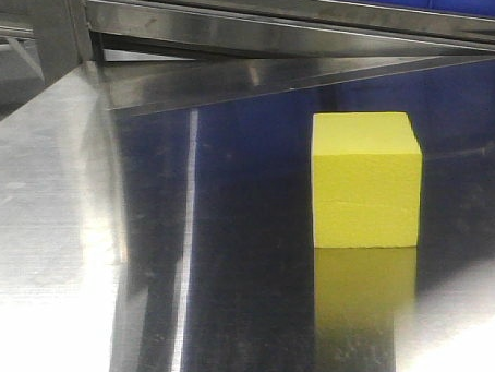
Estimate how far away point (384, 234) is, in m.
0.303
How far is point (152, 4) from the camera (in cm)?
68.4
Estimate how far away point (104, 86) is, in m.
0.690
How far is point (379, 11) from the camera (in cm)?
70.3
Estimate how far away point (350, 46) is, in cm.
67.2
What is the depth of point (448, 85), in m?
0.764
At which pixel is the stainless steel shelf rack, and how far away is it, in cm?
(56, 36), 65.6 cm
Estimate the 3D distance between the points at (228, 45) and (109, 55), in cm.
16.9
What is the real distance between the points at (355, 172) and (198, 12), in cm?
46.1
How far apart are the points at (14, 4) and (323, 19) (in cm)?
39.9
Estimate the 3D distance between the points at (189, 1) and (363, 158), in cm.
48.1
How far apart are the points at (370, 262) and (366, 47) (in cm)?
41.0
